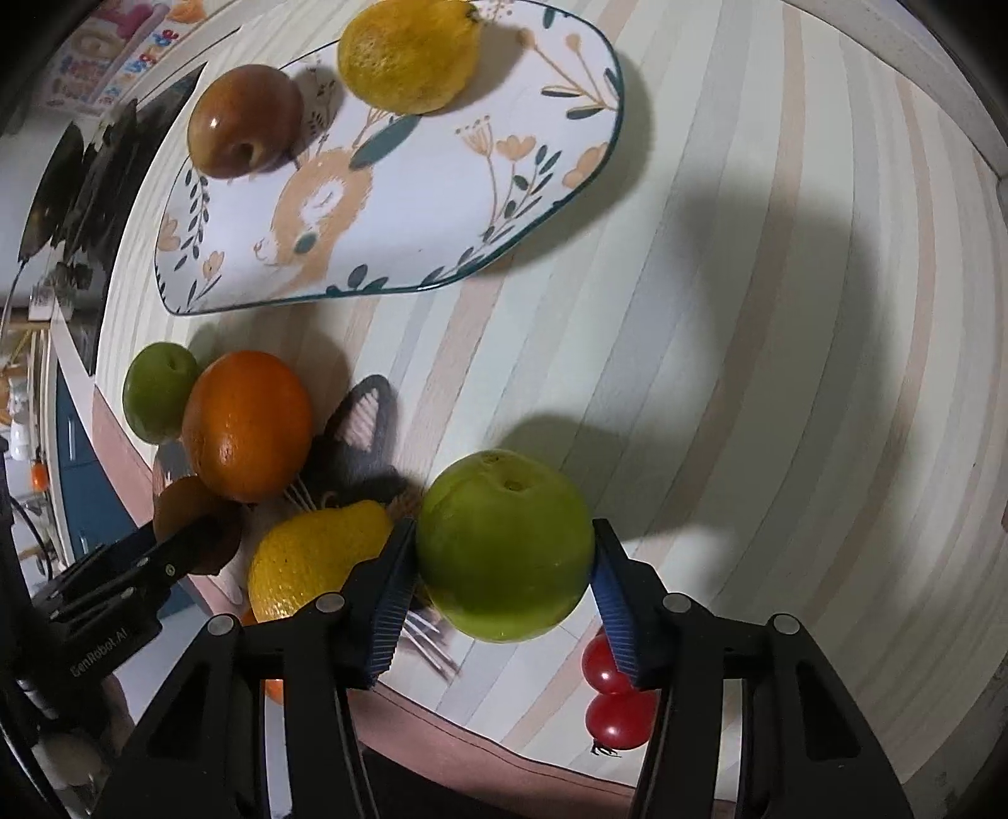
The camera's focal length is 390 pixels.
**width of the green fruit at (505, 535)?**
around 45 millimeters

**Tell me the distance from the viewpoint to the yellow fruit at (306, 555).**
around 110 millimeters

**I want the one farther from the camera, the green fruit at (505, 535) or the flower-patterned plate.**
the flower-patterned plate

